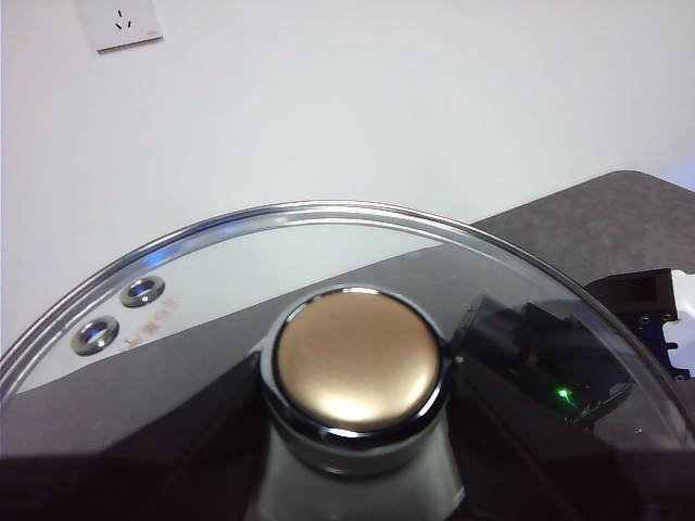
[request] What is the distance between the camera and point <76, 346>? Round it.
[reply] 17 centimetres
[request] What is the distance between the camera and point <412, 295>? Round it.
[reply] 19 centimetres
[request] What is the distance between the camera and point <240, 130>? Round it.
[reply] 75 centimetres
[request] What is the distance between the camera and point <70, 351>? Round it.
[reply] 17 centimetres
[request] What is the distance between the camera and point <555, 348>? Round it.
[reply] 18 centimetres
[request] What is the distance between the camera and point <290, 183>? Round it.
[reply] 84 centimetres
